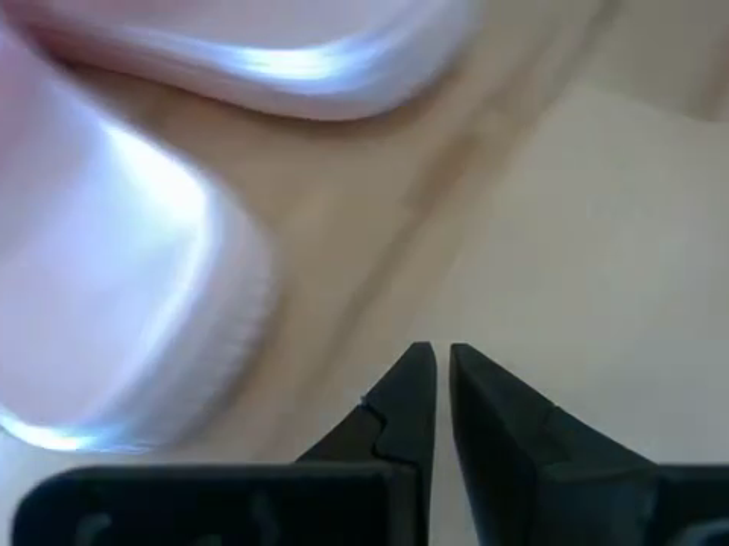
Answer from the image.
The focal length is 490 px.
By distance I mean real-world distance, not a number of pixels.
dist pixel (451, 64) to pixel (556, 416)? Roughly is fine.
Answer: 0.14 m.
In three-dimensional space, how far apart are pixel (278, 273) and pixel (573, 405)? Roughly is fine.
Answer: 0.09 m.
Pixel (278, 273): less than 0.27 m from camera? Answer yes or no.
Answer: Yes.
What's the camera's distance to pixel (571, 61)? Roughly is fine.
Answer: 0.16 m.
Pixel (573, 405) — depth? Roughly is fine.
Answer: 0.12 m.
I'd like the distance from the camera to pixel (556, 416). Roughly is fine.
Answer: 0.07 m.
